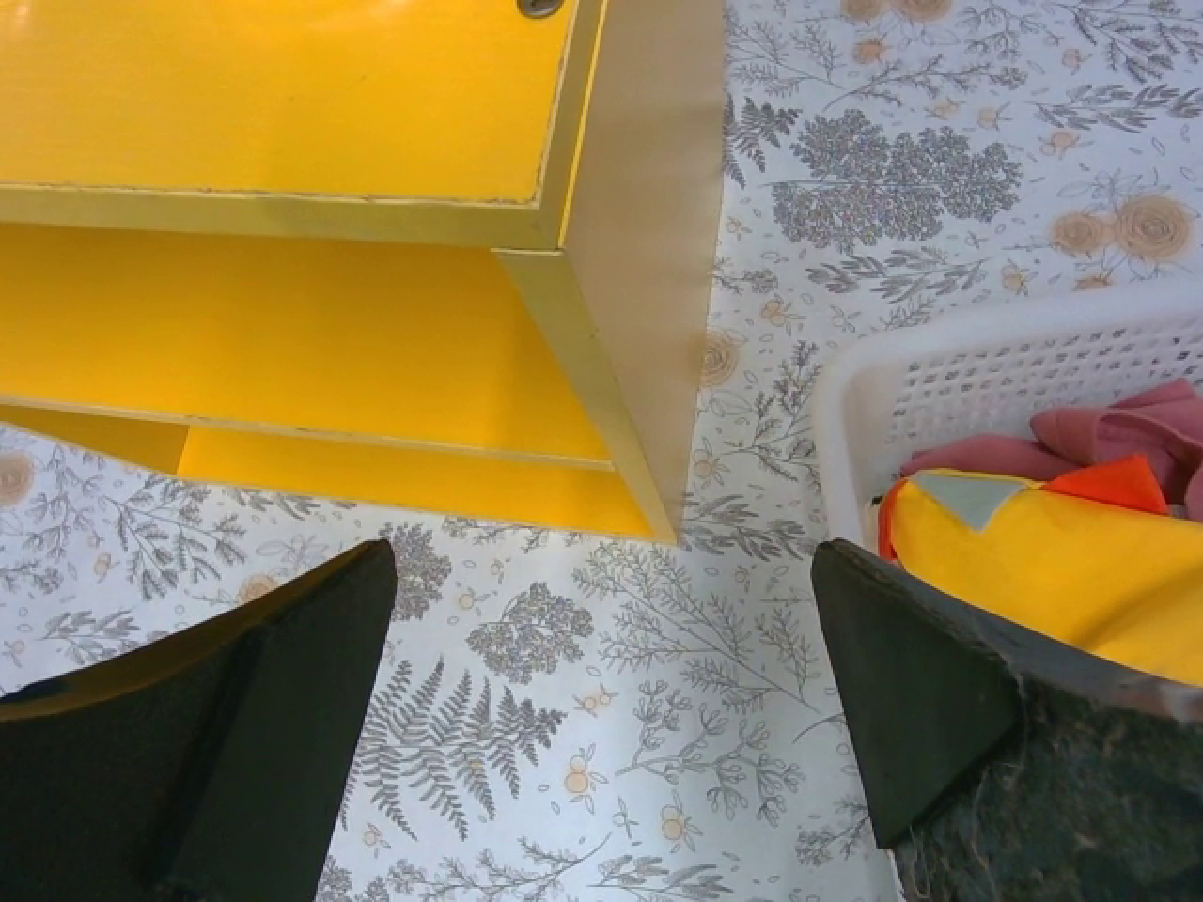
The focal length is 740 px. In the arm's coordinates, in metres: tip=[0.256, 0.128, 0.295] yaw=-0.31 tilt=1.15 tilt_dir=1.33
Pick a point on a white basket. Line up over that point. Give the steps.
White basket: at (905, 393)
Going straight down, the gripper lands at: (690, 624)
Gap right in the picture ≈ 0.115 m
Gap up in the picture ≈ 0.108 m
Picture right, in the arm's axes = (cos(yaw), sin(yaw)) = (cos(-0.31), sin(-0.31)) = (0.952, -0.305)
Picture up, in the arm's axes = (-sin(yaw), cos(yaw)) = (0.305, 0.952)
Move = gap right × picture right + gap up × picture up = 0.115 × (0.952, -0.305) + 0.108 × (0.305, 0.952) = (0.142, 0.068) m
Goal = tip + move = (0.256, 0.128) + (0.142, 0.068) = (0.398, 0.196) m
Length of the move = √(0.142² + 0.068²) = 0.157 m
Lined up before moving (within 0.02 m)? 0.157 ≥ 0.02, so no
